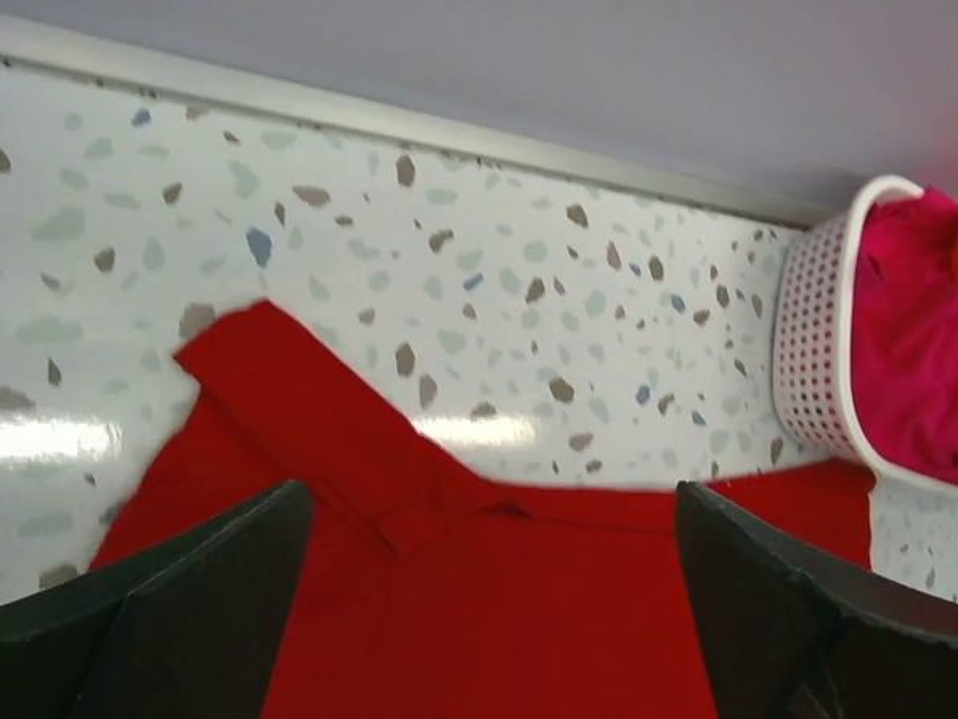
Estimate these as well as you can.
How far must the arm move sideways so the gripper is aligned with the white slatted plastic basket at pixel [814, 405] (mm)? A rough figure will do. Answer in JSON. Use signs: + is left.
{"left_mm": -232}
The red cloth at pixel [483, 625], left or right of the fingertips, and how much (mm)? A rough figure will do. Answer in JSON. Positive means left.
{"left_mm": 16}
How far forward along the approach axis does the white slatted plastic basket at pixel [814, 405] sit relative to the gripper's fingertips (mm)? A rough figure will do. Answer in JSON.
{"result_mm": 226}
